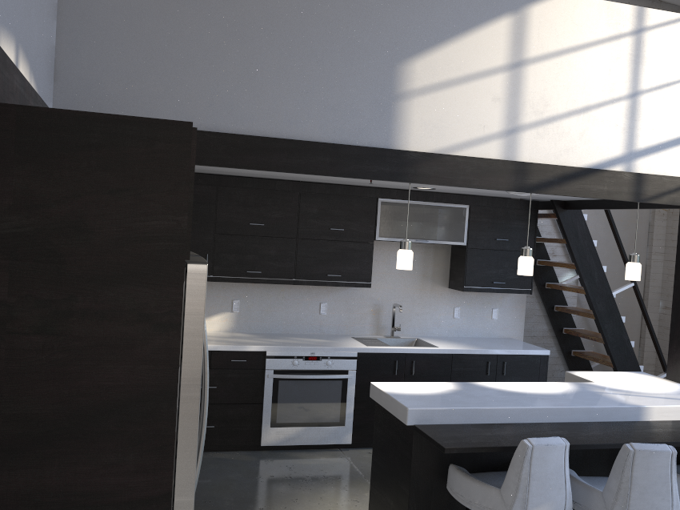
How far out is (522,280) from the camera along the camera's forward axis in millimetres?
6861

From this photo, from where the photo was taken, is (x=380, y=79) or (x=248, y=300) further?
(x=248, y=300)

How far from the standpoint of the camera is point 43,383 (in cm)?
202

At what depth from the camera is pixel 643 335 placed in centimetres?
821

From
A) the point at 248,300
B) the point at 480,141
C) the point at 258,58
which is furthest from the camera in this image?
the point at 248,300

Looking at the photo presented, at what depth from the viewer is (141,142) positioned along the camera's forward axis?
206cm

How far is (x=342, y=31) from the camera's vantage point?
13.7 ft

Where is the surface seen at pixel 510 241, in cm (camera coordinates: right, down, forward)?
(163, -13, 681)

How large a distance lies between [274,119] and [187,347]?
2226 millimetres

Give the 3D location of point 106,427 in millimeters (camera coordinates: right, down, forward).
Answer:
(-686, 507, 2076)

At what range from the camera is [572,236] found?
6.73m

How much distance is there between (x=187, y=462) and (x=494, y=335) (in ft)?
17.8

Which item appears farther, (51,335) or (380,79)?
(380,79)

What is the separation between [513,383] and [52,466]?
3.25 m

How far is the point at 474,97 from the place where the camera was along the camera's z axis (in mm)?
4443

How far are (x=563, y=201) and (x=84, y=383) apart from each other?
5501 mm

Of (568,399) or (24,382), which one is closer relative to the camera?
(24,382)

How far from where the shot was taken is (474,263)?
22.0 ft

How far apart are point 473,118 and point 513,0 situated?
2.60ft

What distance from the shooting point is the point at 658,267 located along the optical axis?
8172 mm

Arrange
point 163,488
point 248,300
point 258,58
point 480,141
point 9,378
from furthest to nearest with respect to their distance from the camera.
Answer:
point 248,300 → point 480,141 → point 258,58 → point 163,488 → point 9,378

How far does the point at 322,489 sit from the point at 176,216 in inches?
140

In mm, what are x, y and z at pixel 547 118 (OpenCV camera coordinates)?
(1341, -884, 4594)
